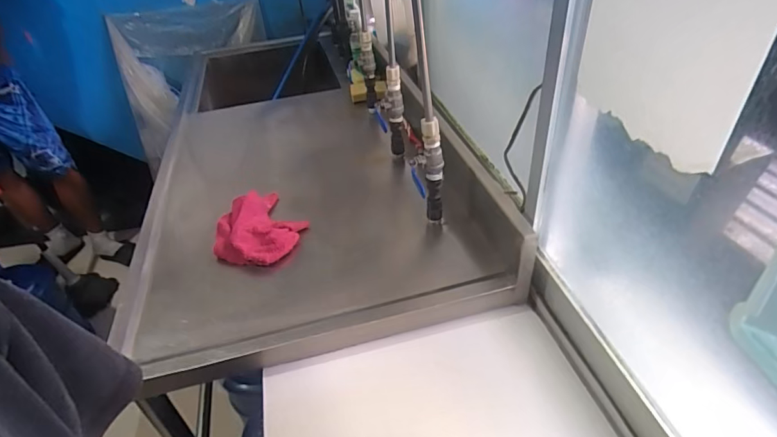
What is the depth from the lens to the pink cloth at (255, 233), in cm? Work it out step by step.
Edge pixels: (216, 228), (308, 228)
True span parallel to the image plane: about 17.0 cm
Apparent span = 308 - 216 = 92 px
Focal length: about 450 px
Depth = focal length * true span / apparent span = 450 * 17.0 / 92 = 83.2 cm
